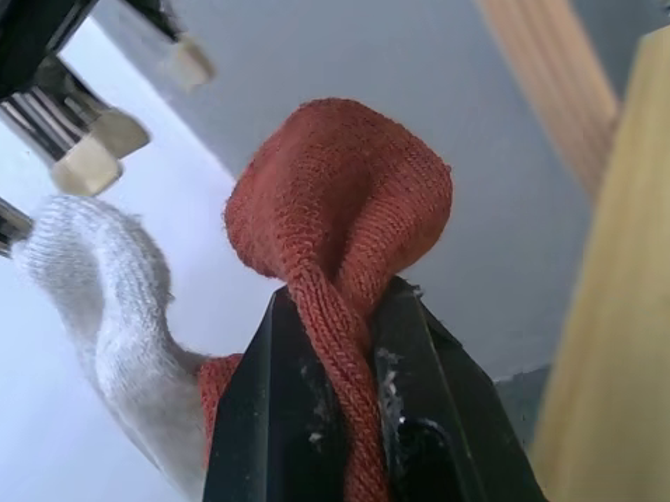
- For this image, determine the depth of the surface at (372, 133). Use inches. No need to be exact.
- 4 in
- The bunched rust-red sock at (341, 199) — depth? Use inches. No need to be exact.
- 3 in
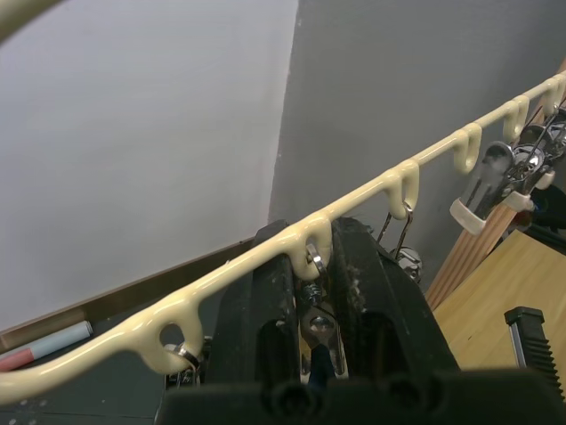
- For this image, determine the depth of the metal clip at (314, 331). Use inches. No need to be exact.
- 3 in
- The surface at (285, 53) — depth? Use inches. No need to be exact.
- 35 in
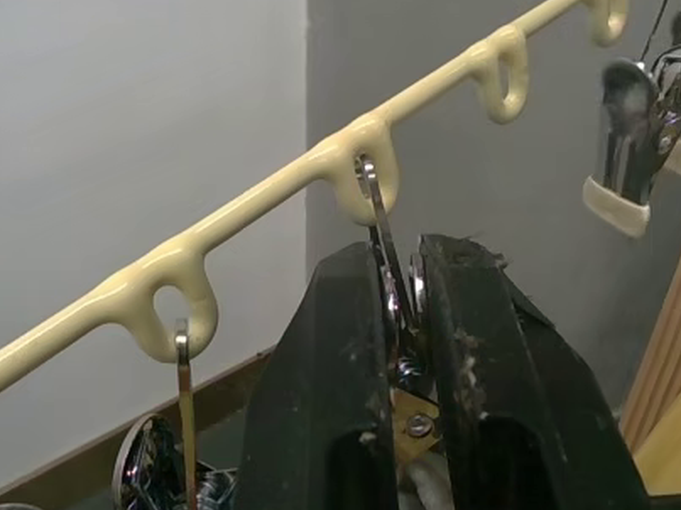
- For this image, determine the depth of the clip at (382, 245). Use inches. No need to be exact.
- 4 in
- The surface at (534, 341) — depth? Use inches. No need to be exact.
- 3 in
